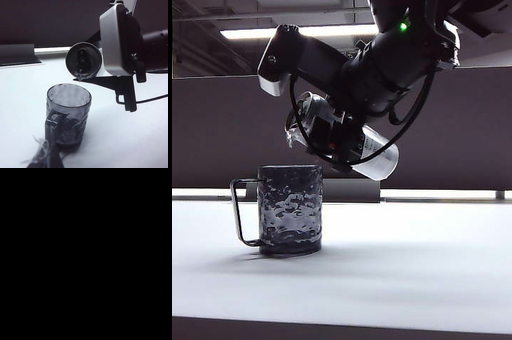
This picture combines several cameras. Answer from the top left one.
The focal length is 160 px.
The approach-axis offset between the TCP and the cup at x=68, y=116 is 13 centimeters.
The cup at x=68, y=116 lies to the gripper's right.
